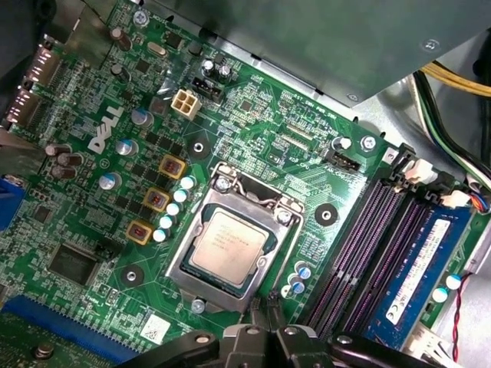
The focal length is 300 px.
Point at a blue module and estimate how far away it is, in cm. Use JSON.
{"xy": [410, 290], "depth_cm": 14.1}
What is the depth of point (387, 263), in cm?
15.5
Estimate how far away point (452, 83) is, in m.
0.134
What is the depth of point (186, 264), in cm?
15.5
